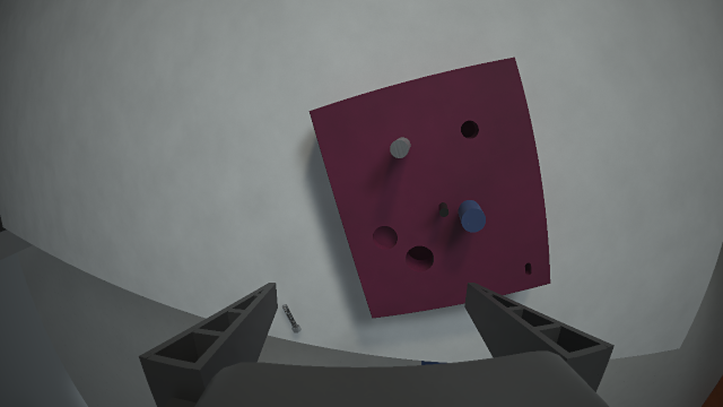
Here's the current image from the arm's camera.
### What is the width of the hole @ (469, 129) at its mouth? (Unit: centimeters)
1.3

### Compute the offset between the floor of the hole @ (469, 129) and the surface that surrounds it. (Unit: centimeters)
1.7

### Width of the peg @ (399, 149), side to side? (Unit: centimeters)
1.1

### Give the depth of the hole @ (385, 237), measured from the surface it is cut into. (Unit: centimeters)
0.6

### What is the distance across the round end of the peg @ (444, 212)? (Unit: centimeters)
0.6

